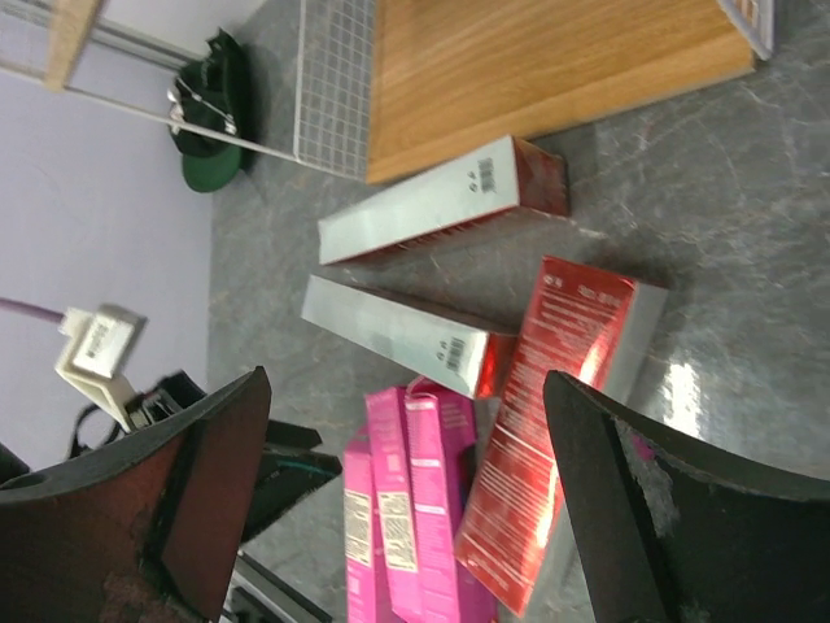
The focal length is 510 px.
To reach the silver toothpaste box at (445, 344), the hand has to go right.
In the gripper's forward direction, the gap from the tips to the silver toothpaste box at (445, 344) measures 100 mm.
